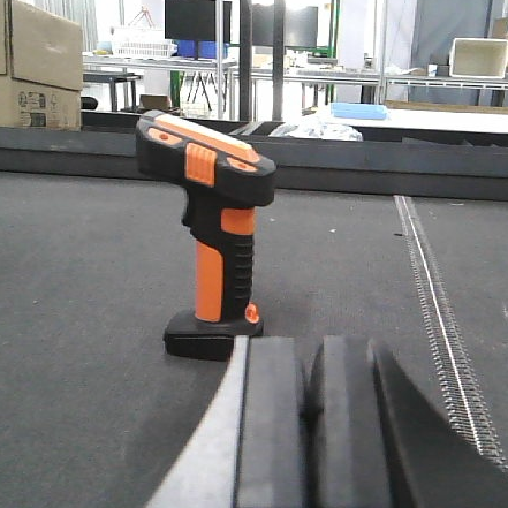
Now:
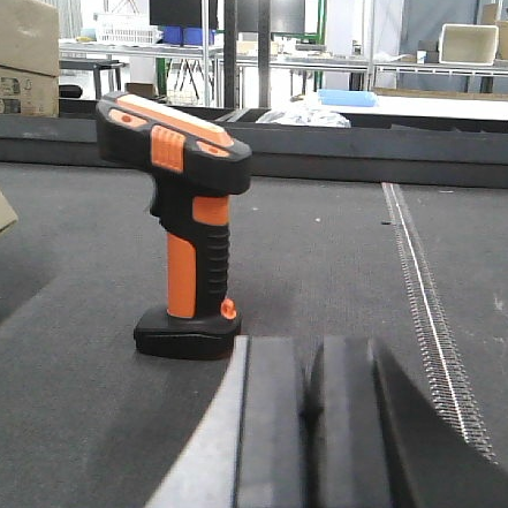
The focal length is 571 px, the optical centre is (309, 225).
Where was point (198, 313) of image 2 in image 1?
[224, 317]
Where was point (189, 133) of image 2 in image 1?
[219, 149]
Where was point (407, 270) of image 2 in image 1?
[419, 279]
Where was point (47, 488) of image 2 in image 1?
[91, 474]
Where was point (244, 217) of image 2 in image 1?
[263, 227]
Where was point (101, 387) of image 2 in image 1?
[135, 385]
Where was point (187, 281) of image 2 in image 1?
[214, 287]
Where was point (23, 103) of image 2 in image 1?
[48, 116]
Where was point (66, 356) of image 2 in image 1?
[101, 356]
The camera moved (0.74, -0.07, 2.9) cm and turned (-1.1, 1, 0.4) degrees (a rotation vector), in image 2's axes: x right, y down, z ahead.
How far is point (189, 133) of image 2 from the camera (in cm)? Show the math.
Same point in image 1: (219, 149)
Lens distortion: small
Without the rotation = (219, 149) rotated by (1.1, -1, -0.4) degrees = (208, 138)
Parallax in x = 208 - 189 = 19 px
Pixels from centre = 208 - 309 = -101 px
Depth = (focal length * move right - pixels from centre * move ahead) / parallax = (571 * 0.74 - (-101) * 2.9) / 19 = (422.54 - (-292.9)) / 19 = 715.44 / 19 = 37.7 cm
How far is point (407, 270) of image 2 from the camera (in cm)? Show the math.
Same point in image 1: (419, 279)
Lens distortion: small
Without the rotation = (419, 279) rotated by (1.1, -1, -0.4) degrees = (409, 267)
Parallax in y = 267 - 270 = -3 px, too small to triangulate
Estimated depth ≈ 59.7 cm
